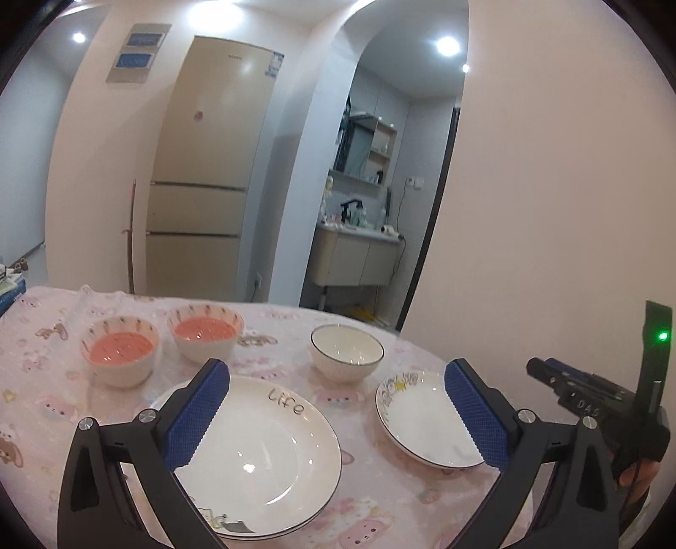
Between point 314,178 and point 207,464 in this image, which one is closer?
point 207,464

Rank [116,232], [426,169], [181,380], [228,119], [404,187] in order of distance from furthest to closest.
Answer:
[404,187] → [426,169] → [116,232] → [228,119] → [181,380]

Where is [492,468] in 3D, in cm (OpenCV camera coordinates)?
(21.5, 25.7, 24.6)

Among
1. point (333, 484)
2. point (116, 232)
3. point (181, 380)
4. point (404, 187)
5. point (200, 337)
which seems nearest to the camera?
point (333, 484)

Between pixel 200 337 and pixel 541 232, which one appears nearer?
pixel 200 337

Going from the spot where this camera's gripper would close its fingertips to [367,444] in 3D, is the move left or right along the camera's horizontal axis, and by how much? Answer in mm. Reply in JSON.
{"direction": "right", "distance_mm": 38}

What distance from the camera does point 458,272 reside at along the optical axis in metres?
0.642

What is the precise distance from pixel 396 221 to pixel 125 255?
86.37 inches

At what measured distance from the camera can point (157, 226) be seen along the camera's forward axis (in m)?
1.021

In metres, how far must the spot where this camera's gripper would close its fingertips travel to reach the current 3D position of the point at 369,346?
0.316

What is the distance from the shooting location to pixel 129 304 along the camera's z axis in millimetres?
421

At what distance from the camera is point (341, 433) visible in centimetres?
29.5

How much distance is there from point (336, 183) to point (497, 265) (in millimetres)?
1748

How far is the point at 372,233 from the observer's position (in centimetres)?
192.5

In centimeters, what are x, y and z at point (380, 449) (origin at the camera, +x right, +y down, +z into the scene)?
(5.4, 20.7, 27.9)

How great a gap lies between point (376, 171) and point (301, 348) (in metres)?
2.128

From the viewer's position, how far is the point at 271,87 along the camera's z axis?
1.040 m

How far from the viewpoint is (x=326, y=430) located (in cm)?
25.7

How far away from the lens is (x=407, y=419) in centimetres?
34.1

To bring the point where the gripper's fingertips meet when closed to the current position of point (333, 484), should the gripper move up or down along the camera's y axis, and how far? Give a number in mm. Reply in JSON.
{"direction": "down", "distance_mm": 152}

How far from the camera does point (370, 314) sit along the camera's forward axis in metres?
2.537

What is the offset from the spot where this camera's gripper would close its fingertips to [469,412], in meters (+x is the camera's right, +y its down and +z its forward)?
(0.051, 0.014, -0.048)

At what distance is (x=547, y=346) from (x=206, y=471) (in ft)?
2.198

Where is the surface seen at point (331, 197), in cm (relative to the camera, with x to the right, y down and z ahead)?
(-4.8, -73.5, 208.2)

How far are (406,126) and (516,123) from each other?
2.092 metres

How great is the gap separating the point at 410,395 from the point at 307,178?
1381 mm

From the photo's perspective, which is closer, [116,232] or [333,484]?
[333,484]
